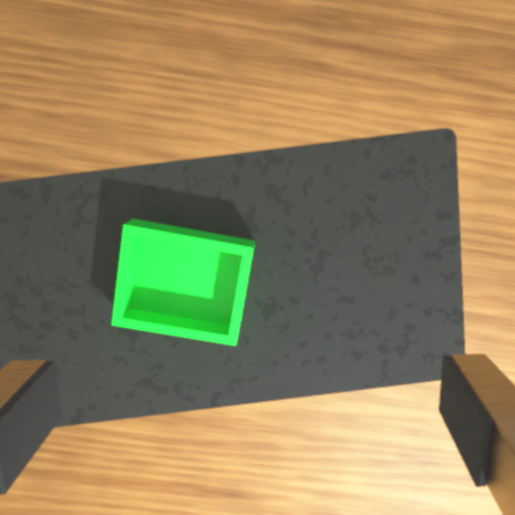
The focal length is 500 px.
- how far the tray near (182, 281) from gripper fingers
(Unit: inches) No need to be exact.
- ~12in
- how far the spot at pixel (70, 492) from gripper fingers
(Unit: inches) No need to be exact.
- ~17in
